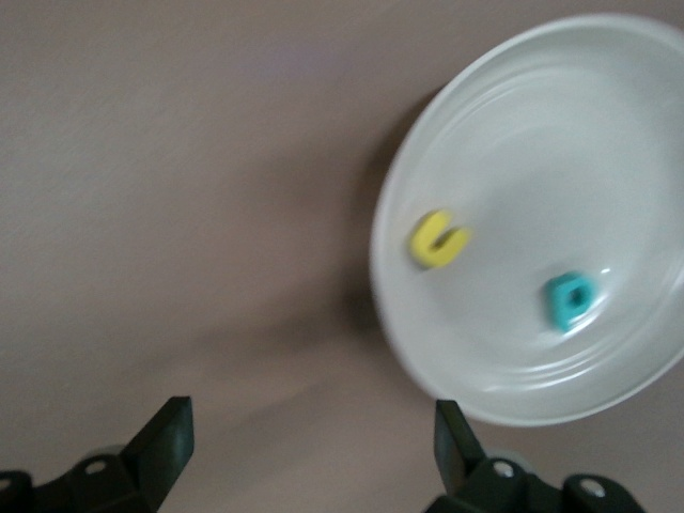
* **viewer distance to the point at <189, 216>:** 19.4 cm.
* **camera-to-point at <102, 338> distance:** 20.2 cm.
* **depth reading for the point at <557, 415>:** 23.0 cm.
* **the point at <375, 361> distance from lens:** 22.6 cm.
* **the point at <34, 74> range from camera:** 17.1 cm.
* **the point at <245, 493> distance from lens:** 23.5 cm.
